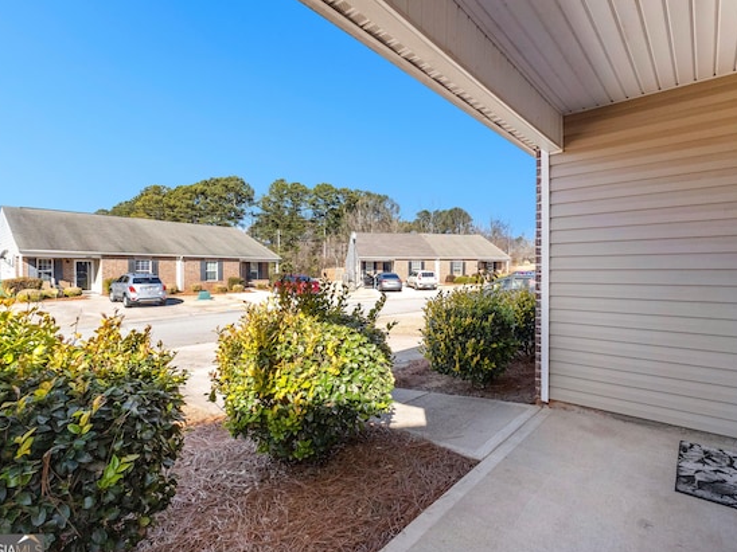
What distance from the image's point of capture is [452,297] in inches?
188

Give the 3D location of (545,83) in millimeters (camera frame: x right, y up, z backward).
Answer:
(1433, 1553, -3092)

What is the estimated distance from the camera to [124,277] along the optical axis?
55.4 ft

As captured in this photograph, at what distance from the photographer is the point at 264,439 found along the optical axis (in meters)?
2.53

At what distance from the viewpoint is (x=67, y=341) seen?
2125mm

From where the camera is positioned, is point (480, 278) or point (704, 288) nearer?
point (704, 288)

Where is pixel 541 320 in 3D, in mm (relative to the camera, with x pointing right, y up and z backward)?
(1754, -450, -3877)

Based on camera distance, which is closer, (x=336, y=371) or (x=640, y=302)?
(x=336, y=371)

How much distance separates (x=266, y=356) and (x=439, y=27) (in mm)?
2132

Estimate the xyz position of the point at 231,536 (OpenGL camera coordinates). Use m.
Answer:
(-0.70, -1.34, -2.06)

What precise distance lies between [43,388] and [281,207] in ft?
128

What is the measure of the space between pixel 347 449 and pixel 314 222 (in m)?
36.9

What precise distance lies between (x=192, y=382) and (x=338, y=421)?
3510mm

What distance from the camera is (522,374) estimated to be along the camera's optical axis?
16.7ft

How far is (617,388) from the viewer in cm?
344

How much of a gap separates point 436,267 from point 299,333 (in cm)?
2900

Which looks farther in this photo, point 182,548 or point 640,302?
point 640,302

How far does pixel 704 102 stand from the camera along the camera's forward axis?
3.00 metres

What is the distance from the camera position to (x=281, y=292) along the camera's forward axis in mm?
3035

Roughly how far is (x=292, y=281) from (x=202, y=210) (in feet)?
125

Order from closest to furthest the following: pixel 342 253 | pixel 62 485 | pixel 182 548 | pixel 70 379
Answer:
pixel 62 485, pixel 70 379, pixel 182 548, pixel 342 253

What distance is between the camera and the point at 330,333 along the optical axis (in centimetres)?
263

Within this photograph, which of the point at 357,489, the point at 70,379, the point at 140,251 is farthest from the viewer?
the point at 140,251
